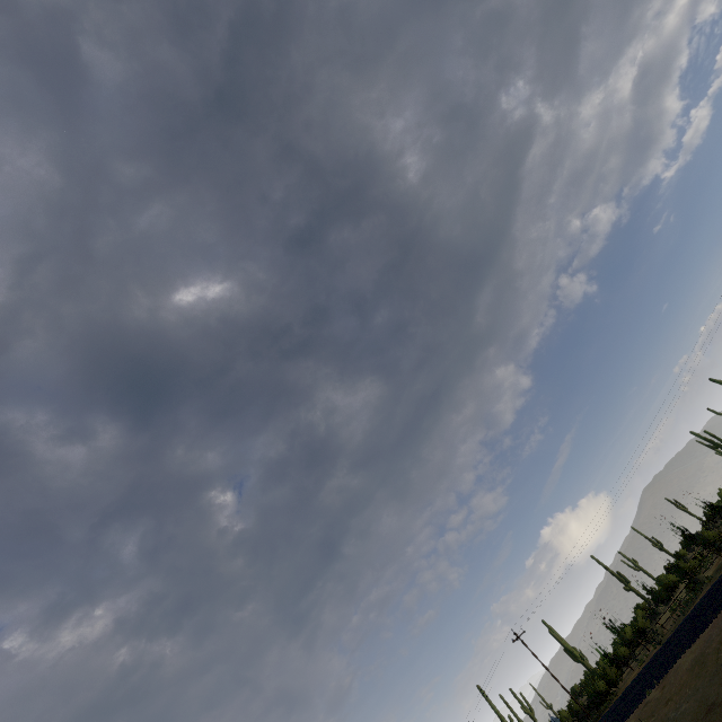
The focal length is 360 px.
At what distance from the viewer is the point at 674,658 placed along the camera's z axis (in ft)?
65.1

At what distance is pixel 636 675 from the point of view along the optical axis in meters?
27.9

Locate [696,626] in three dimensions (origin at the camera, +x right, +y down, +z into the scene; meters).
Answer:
(18.46, 14.62, 19.86)

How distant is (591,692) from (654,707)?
2211cm

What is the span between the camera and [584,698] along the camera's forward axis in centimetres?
5462

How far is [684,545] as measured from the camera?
2625 inches

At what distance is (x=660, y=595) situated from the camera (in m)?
39.8

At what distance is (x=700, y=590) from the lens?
25859 millimetres

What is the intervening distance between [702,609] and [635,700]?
6.71 meters

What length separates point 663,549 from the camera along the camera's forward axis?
69.4 metres

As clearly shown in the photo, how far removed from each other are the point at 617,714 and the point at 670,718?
43.2 feet

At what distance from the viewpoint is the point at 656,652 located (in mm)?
26312

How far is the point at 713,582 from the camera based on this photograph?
24.6m

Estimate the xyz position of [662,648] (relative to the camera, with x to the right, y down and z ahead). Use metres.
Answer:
(20.94, 19.92, 25.05)

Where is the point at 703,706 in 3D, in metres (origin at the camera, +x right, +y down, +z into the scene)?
(12.03, 12.15, 12.69)
